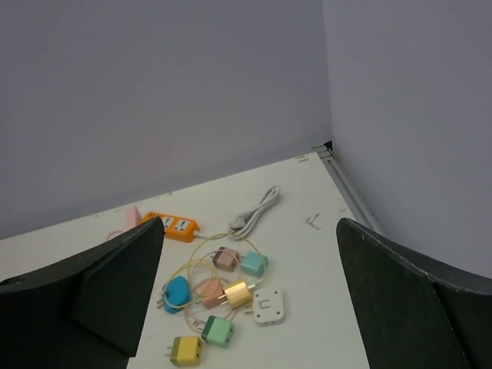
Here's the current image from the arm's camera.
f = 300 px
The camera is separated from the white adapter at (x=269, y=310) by 53.7 cm.
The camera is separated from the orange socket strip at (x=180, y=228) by 72.4 cm.
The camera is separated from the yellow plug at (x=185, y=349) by 50.5 cm.
